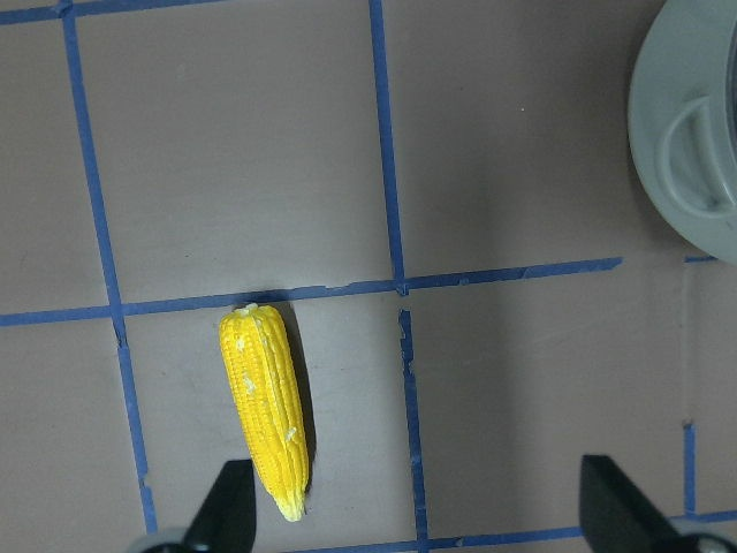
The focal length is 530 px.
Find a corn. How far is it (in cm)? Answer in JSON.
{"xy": [255, 346], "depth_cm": 40.6}
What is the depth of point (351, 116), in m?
0.426
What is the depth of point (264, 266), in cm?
44.5
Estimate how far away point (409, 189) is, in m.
0.434
